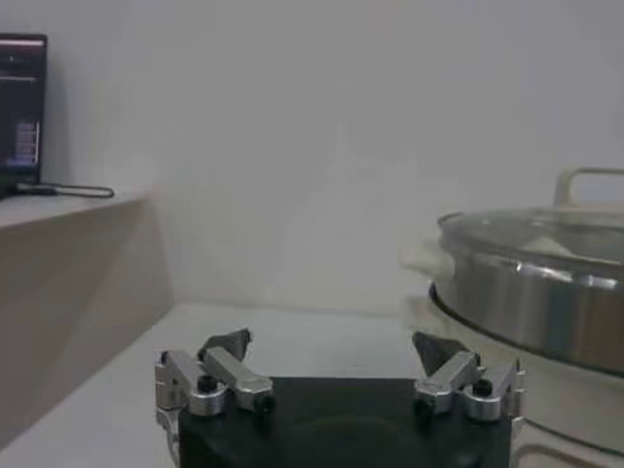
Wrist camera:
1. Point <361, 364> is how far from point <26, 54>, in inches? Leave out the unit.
30.9
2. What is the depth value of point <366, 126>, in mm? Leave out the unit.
711
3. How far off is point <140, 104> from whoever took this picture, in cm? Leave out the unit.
75.8
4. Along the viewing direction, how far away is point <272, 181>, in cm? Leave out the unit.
74.4
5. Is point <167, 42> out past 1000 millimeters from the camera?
No
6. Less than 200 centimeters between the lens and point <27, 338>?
Yes
